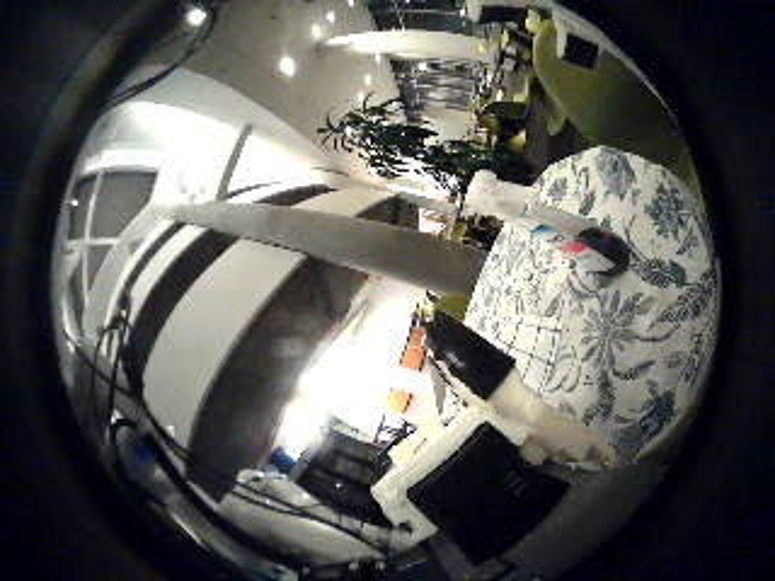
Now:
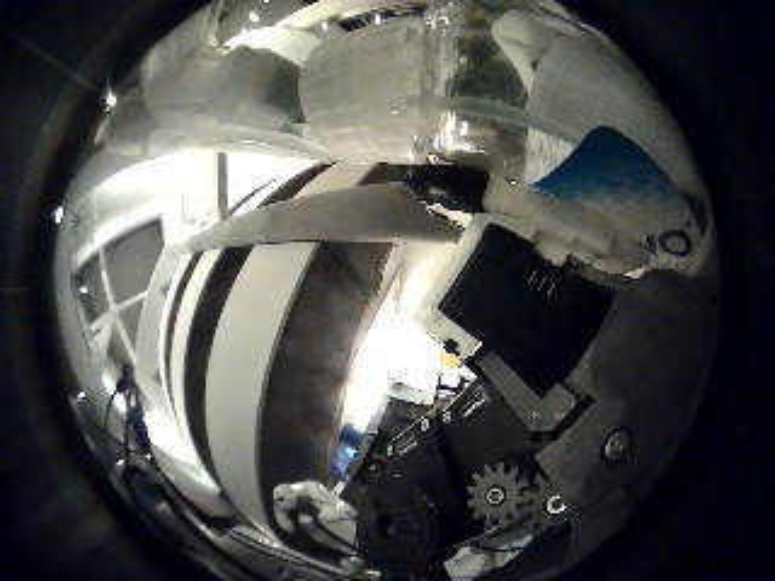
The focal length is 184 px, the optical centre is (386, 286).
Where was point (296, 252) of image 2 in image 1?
[281, 258]
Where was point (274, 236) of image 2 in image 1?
[266, 236]
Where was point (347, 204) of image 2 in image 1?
[345, 231]
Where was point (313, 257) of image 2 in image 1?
[296, 269]
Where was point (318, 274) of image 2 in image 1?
[296, 286]
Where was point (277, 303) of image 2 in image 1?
[249, 300]
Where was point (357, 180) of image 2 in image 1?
[356, 211]
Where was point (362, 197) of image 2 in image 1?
[360, 229]
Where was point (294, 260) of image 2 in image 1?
[277, 264]
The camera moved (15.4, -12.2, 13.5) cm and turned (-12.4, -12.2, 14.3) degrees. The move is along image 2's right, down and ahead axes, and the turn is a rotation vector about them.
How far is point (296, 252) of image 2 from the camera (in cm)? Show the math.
Match in image 1: (281, 258)
Lens distortion: too large to triangulate
Depth by eye ≈ 200.6 cm
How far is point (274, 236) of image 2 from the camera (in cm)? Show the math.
Match in image 1: (266, 236)
Lens distortion: too large to triangulate
Depth by eye ≈ 208.5 cm
